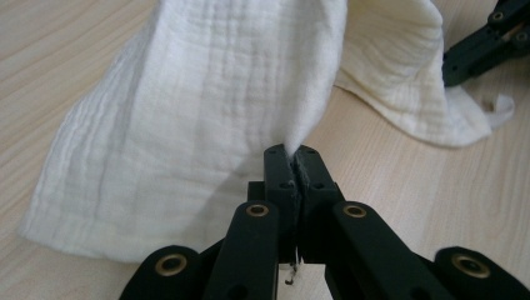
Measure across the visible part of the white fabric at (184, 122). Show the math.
Real span ≈ 23.5 cm
Opposite edges: (39, 180), (442, 22)
Span in pixels = √((442 − 39)² + (180 − 22)²) = 433 px
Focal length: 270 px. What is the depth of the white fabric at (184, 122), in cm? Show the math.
Depth = focal length × real span / span in pixels = 270 × 23.5 / 433 = 14.7 cm
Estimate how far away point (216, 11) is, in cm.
16.0
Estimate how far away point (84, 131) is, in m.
0.143
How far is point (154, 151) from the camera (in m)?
0.133
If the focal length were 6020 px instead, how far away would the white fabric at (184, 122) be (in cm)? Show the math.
Depth = focal length × real span / span in pixels = 6020 × 23.5 / 433 = 326.7 cm
